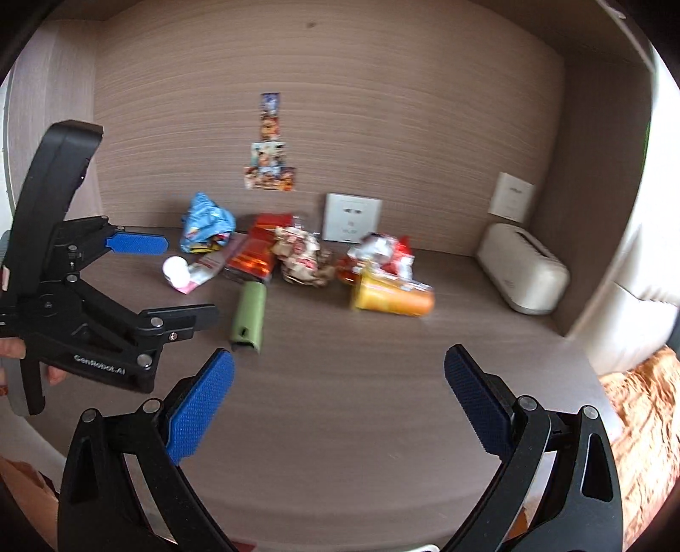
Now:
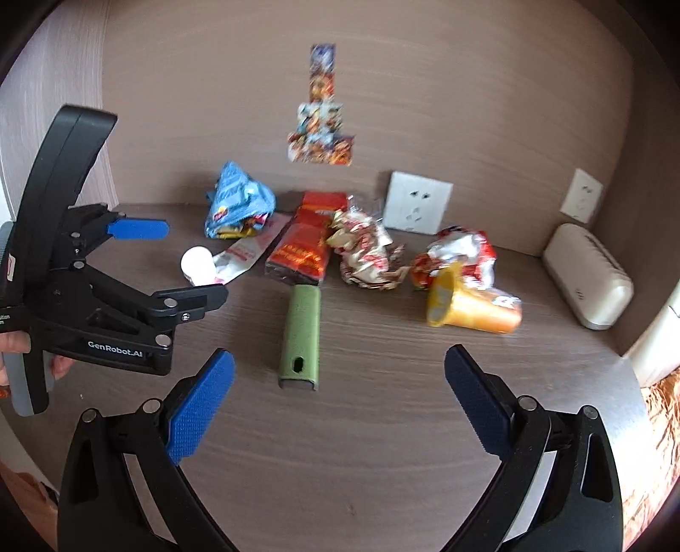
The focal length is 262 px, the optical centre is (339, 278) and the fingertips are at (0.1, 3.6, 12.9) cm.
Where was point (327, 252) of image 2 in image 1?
[272, 259]
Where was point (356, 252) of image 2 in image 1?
[292, 256]
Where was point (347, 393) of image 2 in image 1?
[283, 359]
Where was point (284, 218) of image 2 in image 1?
[243, 235]
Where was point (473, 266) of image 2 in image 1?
[389, 263]
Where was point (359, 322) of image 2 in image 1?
[296, 309]
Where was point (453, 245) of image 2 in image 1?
[369, 247]
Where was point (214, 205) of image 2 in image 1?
[187, 226]
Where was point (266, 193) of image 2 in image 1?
[228, 216]
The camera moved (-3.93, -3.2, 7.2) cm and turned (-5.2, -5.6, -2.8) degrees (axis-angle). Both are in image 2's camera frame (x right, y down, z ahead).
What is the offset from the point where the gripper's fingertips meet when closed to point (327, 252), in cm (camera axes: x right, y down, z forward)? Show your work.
In image 1: (272, 259)
Lens distortion: too large to triangulate
Depth by eye ≈ 26.1 cm
Right of the camera = (x - centre x) * depth / focal length = (327 - 339) * 26.1 / 262 = -1.2 cm
Down from the camera = (y - centre y) * depth / focal length = (252 - 278) * 26.1 / 262 = -2.6 cm
Offset = (right, down, depth) - fingertips = (-1.2, -2.6, 26.1) - (0.1, 3.6, 12.9) = (-1.3, -6.2, 13.2) cm
Between the fingers? no
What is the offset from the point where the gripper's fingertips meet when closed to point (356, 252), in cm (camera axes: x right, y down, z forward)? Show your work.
In image 1: (292, 256)
Lens distortion: small
With the camera's turn undone = (292, 256) rotated by (5.2, 5.6, 2.8) degrees = (319, 231)
Parallax in x = 319 - 356 = -37 px
Pixels from centre = 319 - 339 = -20 px
Depth = (focal length * move right - pixels from centre * move ahead) / parallax = (262 * (-3.93) - (-20) * 7.2) / (-37) = (-1029.66 - (-144)) / (-37) = -885.66 / (-37) = 23.9 cm
Right of the camera = (x - centre x) * depth / focal length = (356 - 339) * 23.9 / 262 = 1.6 cm
Down from the camera = (y - centre y) * depth / focal length = (252 - 278) * 23.9 / 262 = -2.4 cm
Offset = (right, down, depth) - fingertips = (1.6, -2.4, 23.9) - (0.1, 3.6, 12.9) = (1.5, -6.0, 11.0) cm
Between the fingers? no
